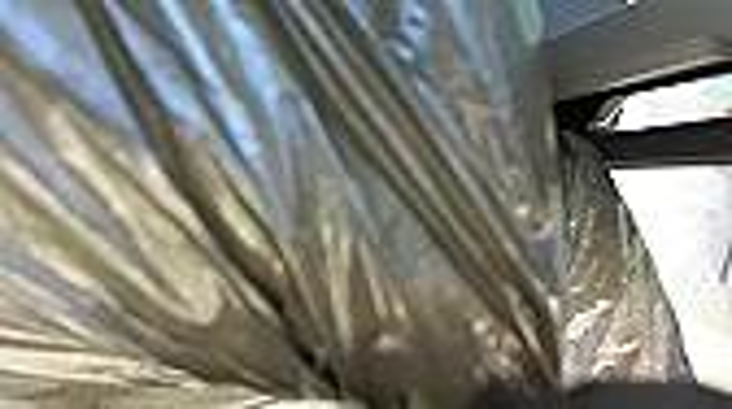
> How far is the spot at column 638, row 23 from where the picture was taken in inches? Return JSON.
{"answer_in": 6.9}
> is the camera less than 10 in away from the spot at column 699, row 54
Return JSON.
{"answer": true}
> distance from the spot at column 690, row 71 to the spot at column 725, row 23 in inches? Return JSON.
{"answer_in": 0.9}
> What is the depth value of the spot at column 725, row 23 in inches? Return JSON.
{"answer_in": 7.1}
> i need the depth for the spot at column 690, row 71
(in inches) Return JSON.
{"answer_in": 7.7}
